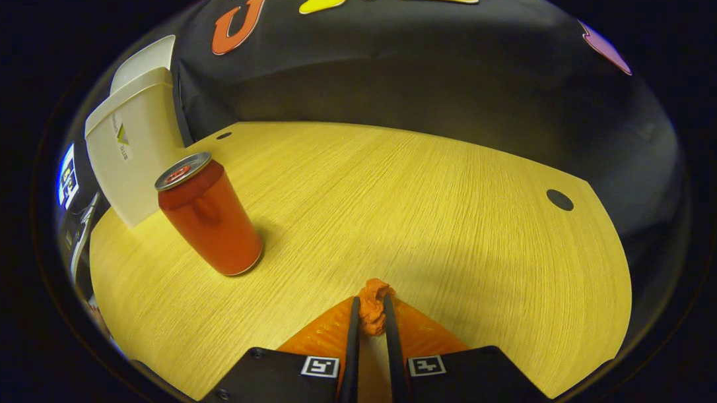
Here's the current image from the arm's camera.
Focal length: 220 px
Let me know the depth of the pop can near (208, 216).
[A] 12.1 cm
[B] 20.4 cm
A
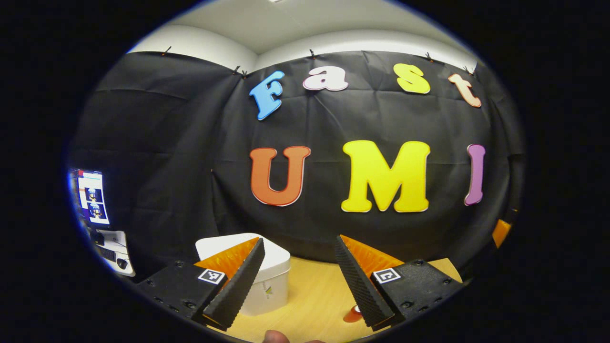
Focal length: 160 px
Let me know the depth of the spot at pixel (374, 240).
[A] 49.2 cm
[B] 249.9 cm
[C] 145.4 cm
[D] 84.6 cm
A
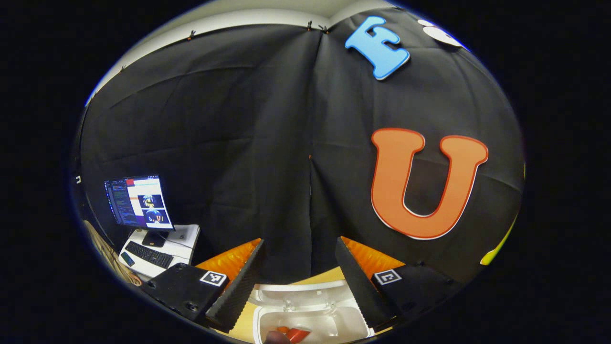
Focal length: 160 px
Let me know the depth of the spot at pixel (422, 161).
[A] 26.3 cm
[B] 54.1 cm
A
